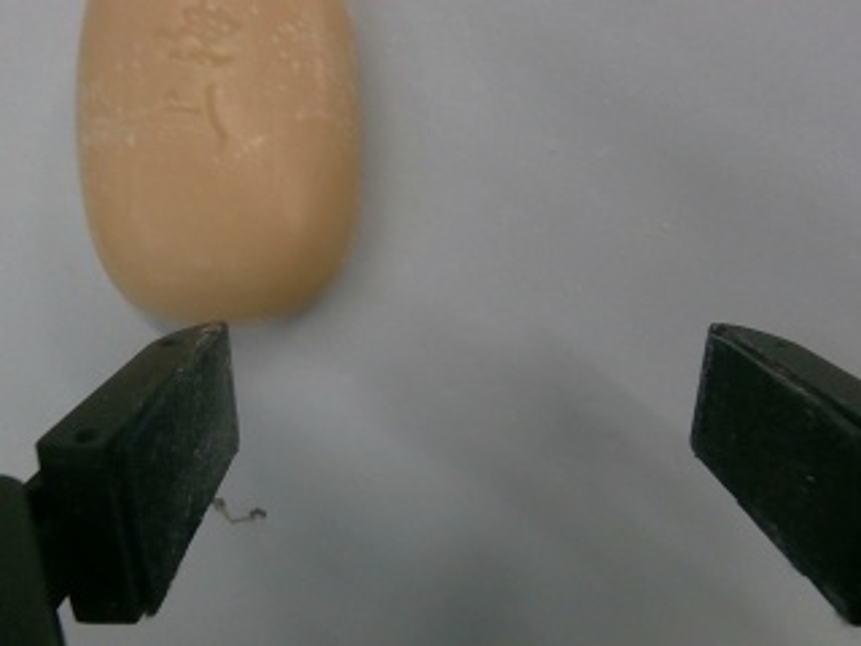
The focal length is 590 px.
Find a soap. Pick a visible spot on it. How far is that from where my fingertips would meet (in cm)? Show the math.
Where the fingertips would meet: pixel (465, 356), depth: about 11.2 cm
Soap: pixel (219, 114), depth: about 11.1 cm
Forward = object depth - fingertip depth = 11.1 - 11.2 = -0.1 cm
Right of the fingertips: about -4.7 cm
Down from the fingertips: about -4.6 cm
Total distance = sqrt(forward^2 + right^2 + down^2) = sqrt((-0.1)^2 + (-4.7)^2 + (-4.6)^2) = 6.6 cm
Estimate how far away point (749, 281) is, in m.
0.130
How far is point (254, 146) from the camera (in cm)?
11.1
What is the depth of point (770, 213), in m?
0.131
